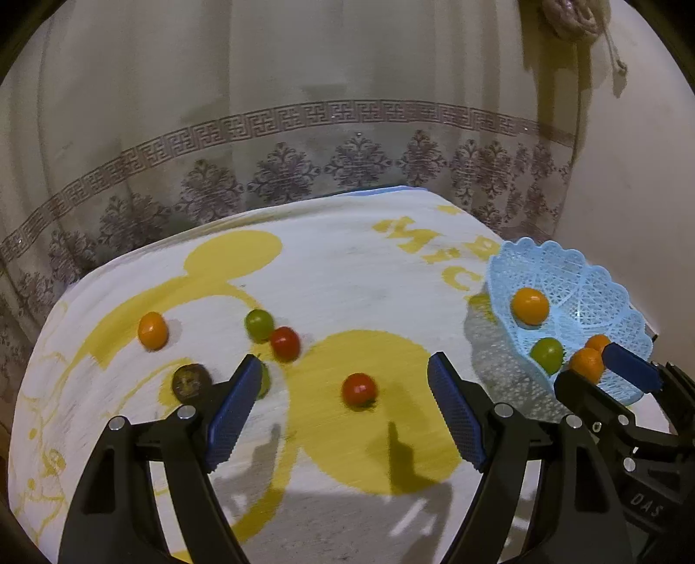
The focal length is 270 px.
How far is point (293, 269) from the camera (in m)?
0.325
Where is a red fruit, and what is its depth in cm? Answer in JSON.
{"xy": [286, 345], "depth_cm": 22.0}
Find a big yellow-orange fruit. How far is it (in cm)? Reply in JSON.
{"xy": [153, 333], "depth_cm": 22.4}
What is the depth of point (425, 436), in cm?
16.9
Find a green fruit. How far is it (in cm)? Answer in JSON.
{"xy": [259, 322], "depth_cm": 23.8}
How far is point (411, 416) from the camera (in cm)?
18.3
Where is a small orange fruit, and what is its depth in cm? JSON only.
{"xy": [529, 304], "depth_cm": 21.6}
